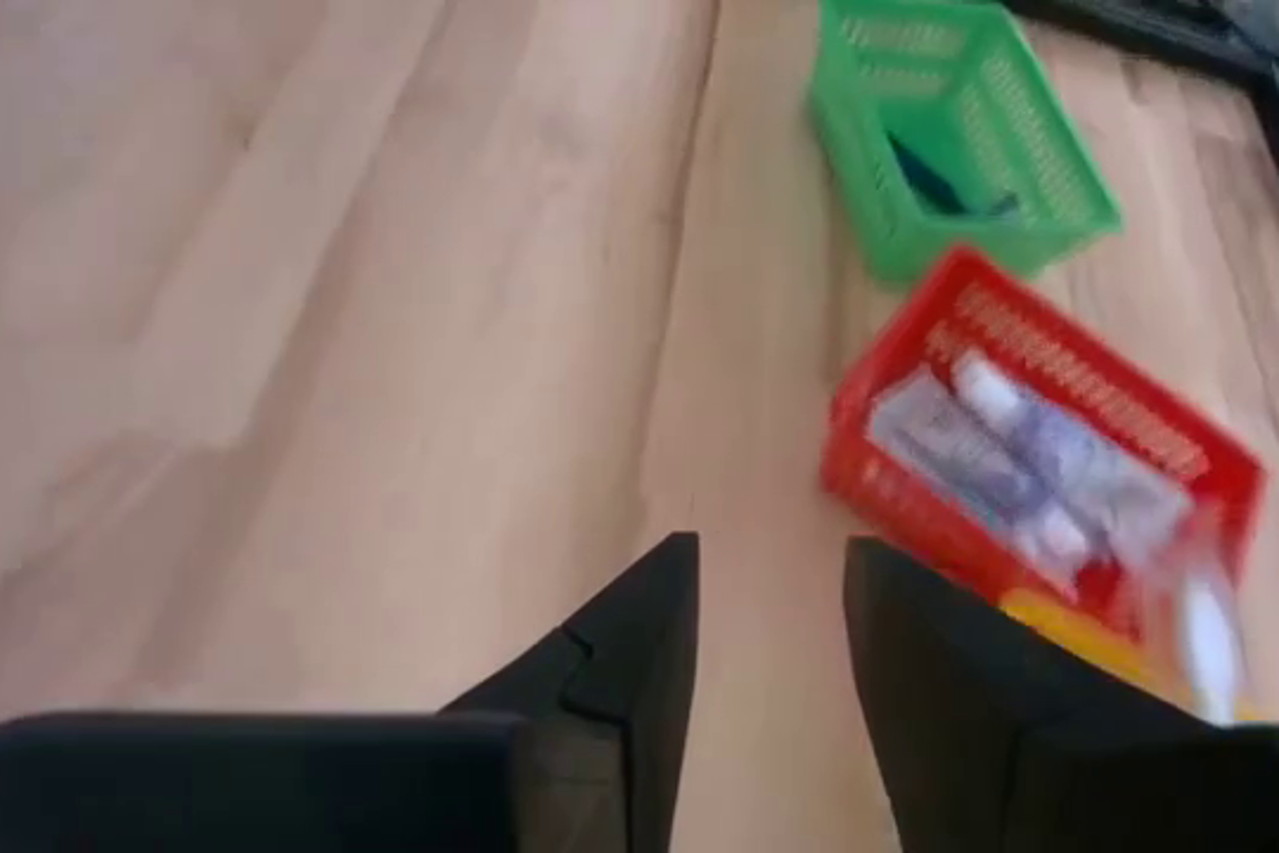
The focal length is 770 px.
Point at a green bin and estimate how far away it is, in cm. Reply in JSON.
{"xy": [929, 81], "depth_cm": 42.5}
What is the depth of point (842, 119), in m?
0.369
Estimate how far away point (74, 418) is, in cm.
24.6
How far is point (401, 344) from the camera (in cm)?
28.7
